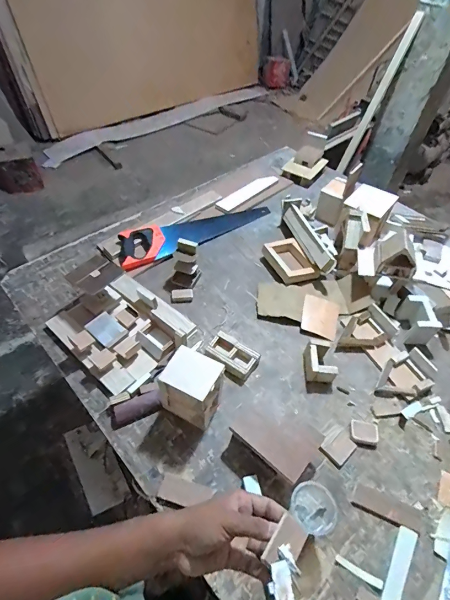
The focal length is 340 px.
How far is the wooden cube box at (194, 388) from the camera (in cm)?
66.8
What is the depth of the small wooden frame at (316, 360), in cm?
77.2
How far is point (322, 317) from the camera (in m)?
0.881
